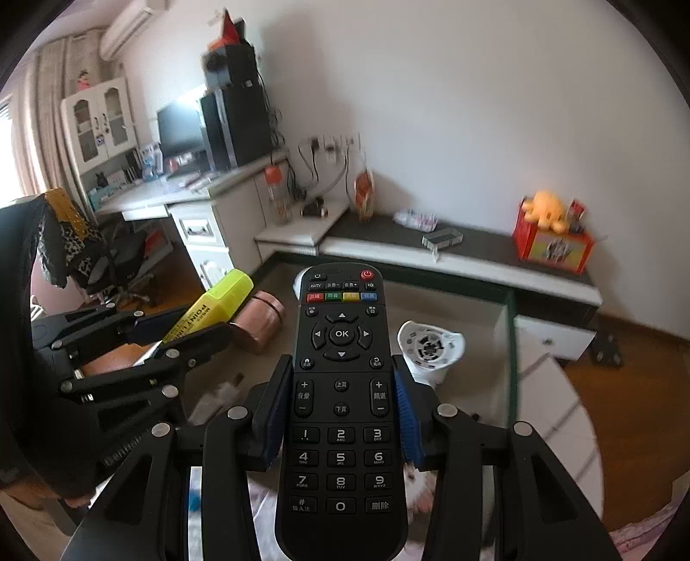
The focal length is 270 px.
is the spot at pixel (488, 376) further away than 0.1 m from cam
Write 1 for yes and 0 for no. 1
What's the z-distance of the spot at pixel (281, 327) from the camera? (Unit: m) 0.291 m
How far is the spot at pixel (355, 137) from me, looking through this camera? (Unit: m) 1.015 m
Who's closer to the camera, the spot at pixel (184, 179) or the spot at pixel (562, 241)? The spot at pixel (562, 241)
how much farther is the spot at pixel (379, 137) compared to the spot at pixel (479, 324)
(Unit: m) 0.713 m
